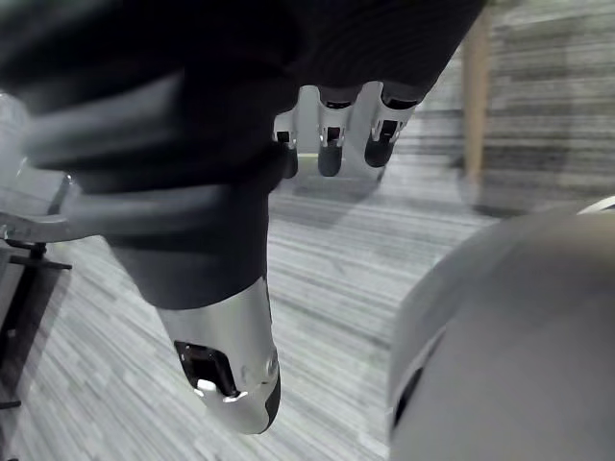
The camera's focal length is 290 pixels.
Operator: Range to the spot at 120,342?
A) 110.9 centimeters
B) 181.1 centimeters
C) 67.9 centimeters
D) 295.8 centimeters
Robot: A
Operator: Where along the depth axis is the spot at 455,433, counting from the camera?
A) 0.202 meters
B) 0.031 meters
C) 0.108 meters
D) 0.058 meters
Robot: C
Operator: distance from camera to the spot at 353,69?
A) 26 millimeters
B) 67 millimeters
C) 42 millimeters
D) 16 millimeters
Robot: B
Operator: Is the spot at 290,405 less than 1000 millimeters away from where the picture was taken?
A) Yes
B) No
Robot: A
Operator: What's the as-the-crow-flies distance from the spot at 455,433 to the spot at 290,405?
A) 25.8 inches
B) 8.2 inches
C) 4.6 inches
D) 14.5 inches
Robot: A
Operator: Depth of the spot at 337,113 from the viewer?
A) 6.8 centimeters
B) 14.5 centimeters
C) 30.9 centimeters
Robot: B
